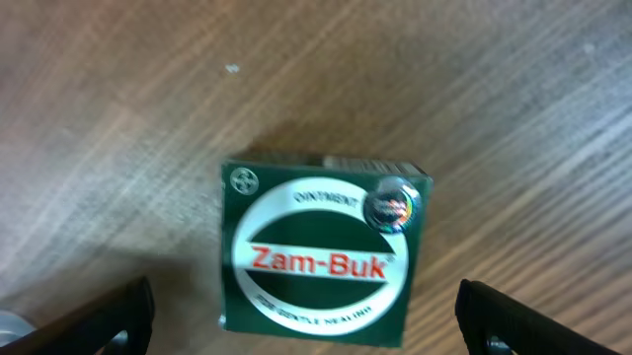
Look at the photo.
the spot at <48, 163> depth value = 14 cm
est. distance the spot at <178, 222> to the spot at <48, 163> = 6 cm
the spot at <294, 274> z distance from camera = 11 cm
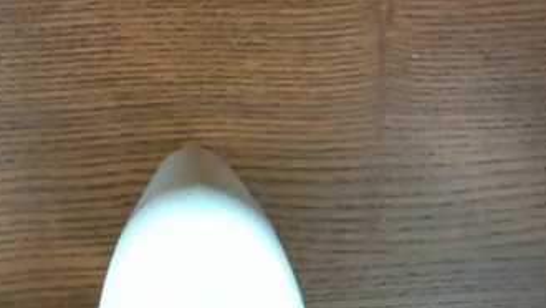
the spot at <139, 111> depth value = 16 cm
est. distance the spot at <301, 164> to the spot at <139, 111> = 5 cm
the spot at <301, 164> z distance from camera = 17 cm
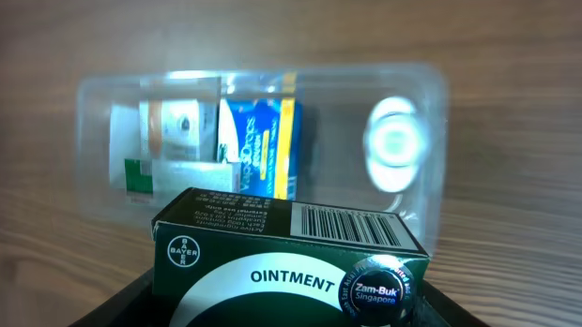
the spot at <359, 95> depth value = 30 cm
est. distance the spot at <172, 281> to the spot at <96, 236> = 43 cm
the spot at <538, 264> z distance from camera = 25 cm
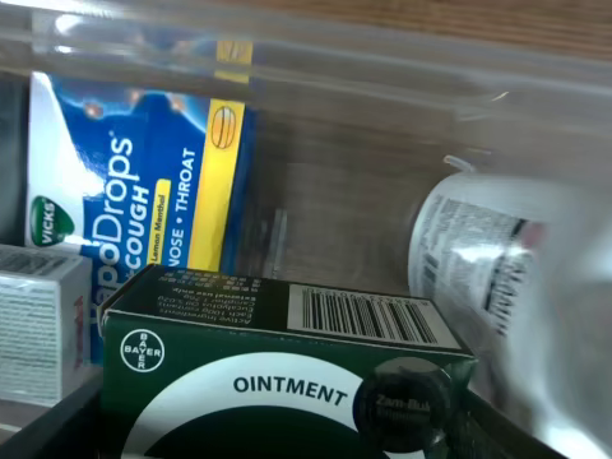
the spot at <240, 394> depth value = 7 cm
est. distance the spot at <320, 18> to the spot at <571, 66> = 10 cm
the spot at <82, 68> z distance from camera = 17 cm
